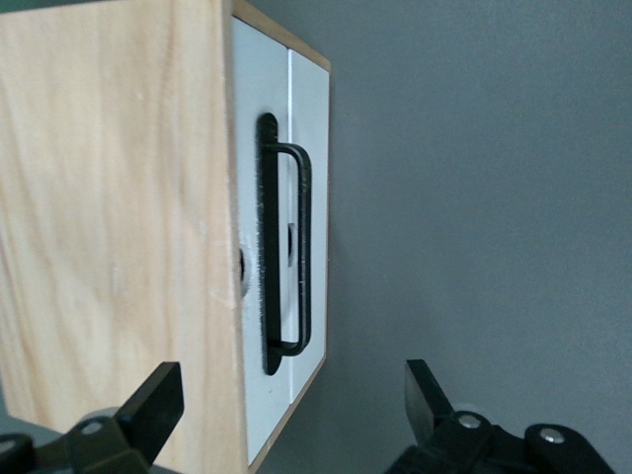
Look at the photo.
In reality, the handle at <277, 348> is 3.7 centimetres wide.
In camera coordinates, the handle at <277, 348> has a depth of 31.1 centimetres.
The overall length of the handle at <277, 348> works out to 16.8 centimetres.
